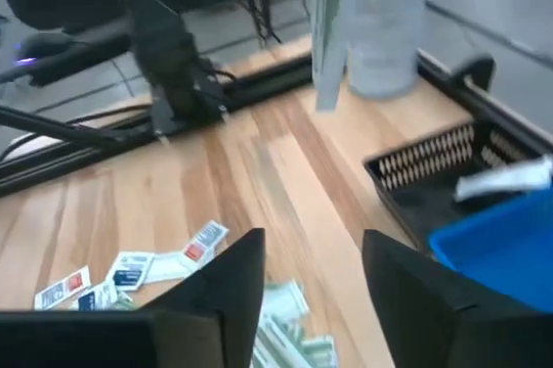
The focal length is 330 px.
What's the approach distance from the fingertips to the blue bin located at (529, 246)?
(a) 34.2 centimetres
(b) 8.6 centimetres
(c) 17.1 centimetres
c
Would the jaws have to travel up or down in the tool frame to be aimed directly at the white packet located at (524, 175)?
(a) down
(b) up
a
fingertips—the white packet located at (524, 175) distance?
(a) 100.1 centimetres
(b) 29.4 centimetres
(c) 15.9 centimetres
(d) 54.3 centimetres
b
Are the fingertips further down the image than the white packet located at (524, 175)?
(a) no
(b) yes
b
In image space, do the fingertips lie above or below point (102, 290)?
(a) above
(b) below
a
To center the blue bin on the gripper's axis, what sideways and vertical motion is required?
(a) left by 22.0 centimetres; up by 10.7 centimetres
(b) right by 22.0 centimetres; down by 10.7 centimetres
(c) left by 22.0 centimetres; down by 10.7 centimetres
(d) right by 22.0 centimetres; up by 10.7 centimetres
b
